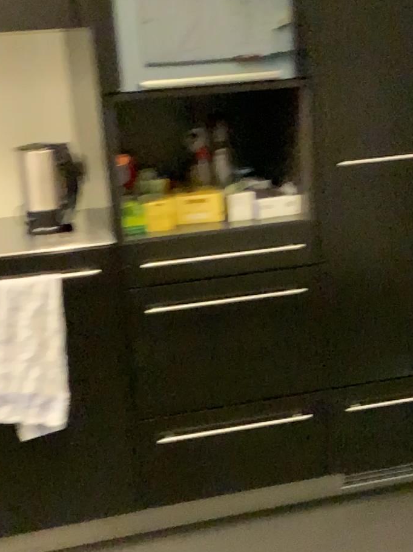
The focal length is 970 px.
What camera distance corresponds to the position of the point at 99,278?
2.59 m

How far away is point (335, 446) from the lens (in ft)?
9.52

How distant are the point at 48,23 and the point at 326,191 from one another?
2.86 feet

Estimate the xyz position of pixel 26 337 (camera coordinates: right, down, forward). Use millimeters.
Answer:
(-469, 161, 2530)

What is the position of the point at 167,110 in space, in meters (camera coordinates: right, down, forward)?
(-0.13, -0.54, 3.19)

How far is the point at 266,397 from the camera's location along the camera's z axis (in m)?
2.79

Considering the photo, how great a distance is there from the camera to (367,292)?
2.81 metres

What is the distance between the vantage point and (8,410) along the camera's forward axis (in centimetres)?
253

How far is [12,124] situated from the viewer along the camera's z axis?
303 cm

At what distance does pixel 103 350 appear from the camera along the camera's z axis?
2.63m

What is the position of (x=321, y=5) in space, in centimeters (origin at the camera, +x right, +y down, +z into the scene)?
(30, -71, 259)

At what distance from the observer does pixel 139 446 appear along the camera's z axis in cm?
272

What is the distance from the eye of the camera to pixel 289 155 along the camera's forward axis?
2.69 meters
